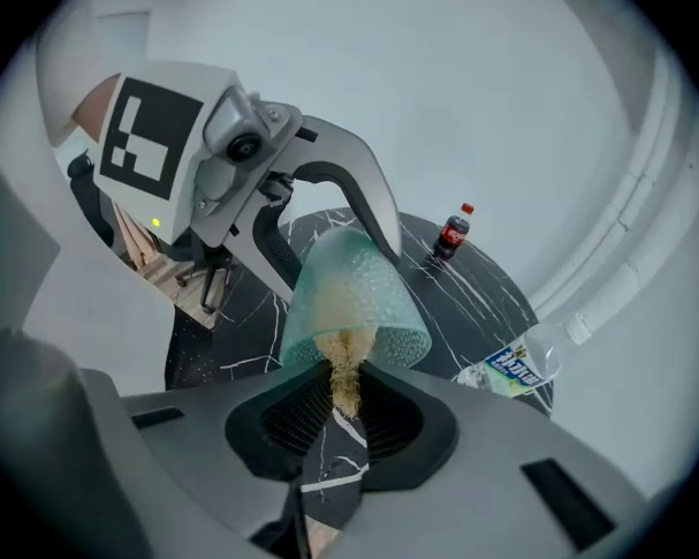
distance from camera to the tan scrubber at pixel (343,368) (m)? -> about 0.099 m
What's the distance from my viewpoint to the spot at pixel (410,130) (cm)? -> about 55.2 cm
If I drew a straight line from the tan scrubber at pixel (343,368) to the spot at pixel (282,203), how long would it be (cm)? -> about 11.3 cm
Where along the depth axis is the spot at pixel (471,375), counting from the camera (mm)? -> about 209 mm
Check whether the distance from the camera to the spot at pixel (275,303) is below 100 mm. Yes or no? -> no
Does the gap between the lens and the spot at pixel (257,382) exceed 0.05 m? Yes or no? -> yes
